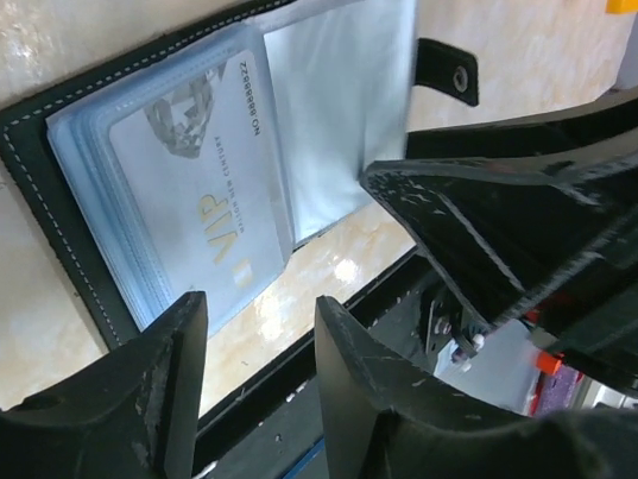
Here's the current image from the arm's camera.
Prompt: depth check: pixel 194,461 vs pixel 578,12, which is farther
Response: Pixel 578,12 is deeper.

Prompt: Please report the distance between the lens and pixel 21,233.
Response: 130 mm or so.

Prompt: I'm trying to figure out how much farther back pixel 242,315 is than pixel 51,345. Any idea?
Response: Pixel 242,315 sits 70 mm further back.

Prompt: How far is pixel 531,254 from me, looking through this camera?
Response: 189 mm, roughly.

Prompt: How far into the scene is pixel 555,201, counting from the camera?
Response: The camera is 174 mm from pixel 555,201.

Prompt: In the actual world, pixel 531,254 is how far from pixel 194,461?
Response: Somewhere around 172 mm.

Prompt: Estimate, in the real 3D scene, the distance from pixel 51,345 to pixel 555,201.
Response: Around 165 mm.

